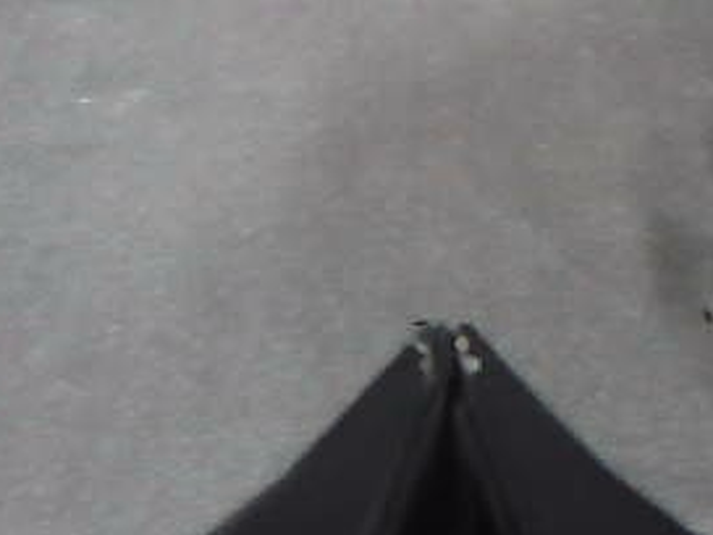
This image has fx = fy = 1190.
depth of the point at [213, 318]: 31.5 centimetres
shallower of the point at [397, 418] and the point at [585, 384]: The point at [397, 418]
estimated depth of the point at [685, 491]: 25.5 centimetres
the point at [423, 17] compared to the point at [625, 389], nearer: The point at [625, 389]
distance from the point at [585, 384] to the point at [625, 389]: 0.9 centimetres
